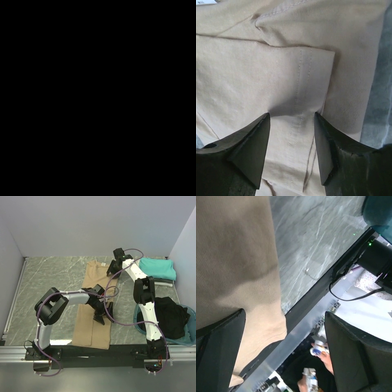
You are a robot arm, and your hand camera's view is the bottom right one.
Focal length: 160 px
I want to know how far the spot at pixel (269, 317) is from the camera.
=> It's roughly 19.5 cm from the lens.
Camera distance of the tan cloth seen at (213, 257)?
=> It's roughly 9.0 cm from the lens.
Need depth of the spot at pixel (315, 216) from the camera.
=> Estimated at 14.2 cm.
